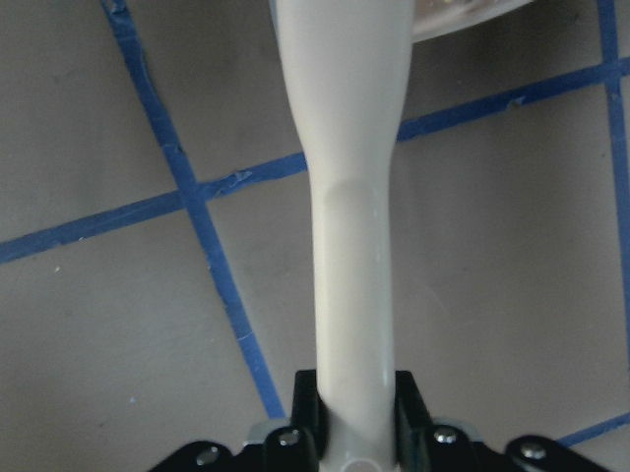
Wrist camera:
camera range to the spot at <101, 179> - 0.220 m
camera range to the spot at <505, 437> - 0.305 m
camera range to the spot at <492, 19> - 0.230 m
closest to lens, the spot at <419, 109> or the spot at <452, 426> - the spot at <452, 426>
proximity winner the spot at <345, 189> vs the spot at <522, 166> - the spot at <345, 189>
